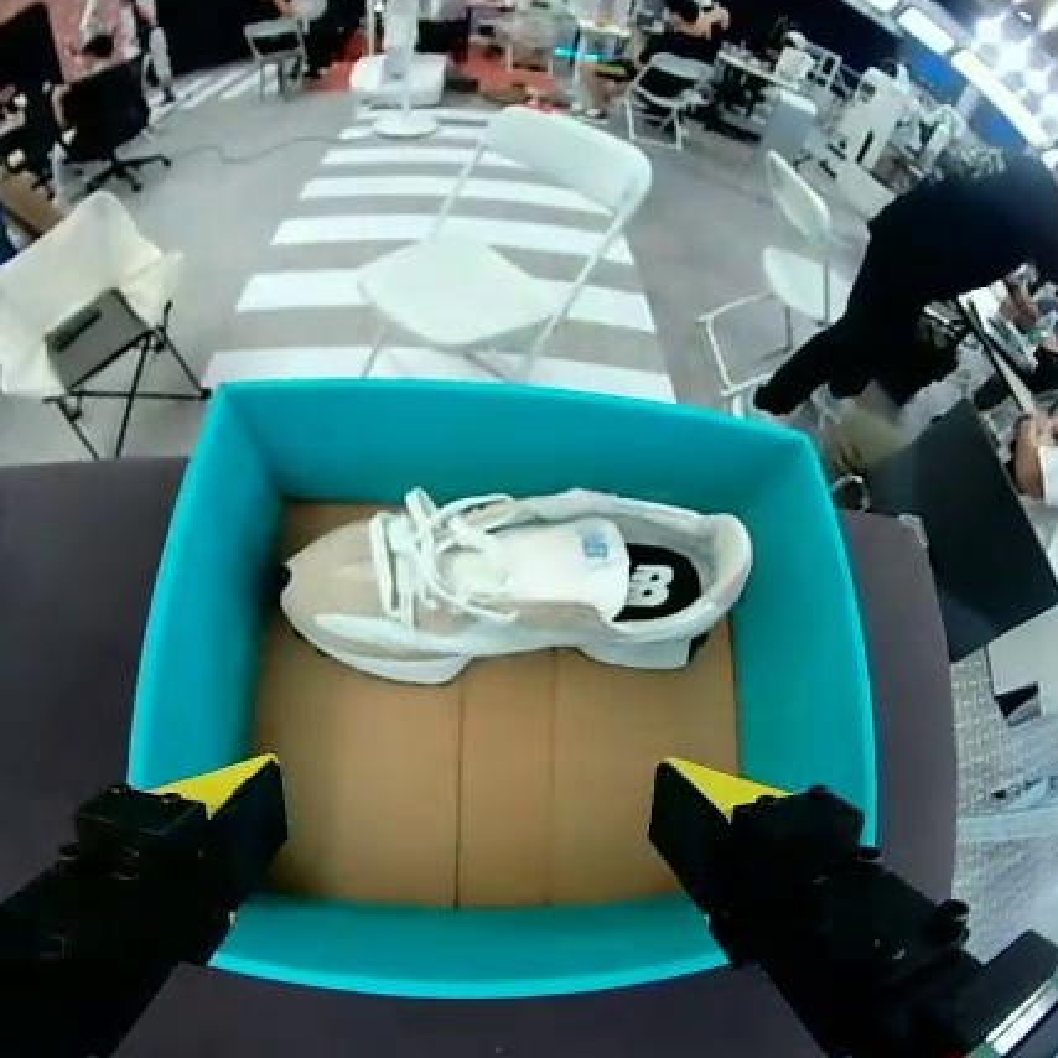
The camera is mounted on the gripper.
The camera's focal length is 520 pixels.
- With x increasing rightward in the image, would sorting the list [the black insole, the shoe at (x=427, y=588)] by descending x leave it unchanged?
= yes
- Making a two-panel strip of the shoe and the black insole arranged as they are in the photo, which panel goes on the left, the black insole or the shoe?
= the shoe
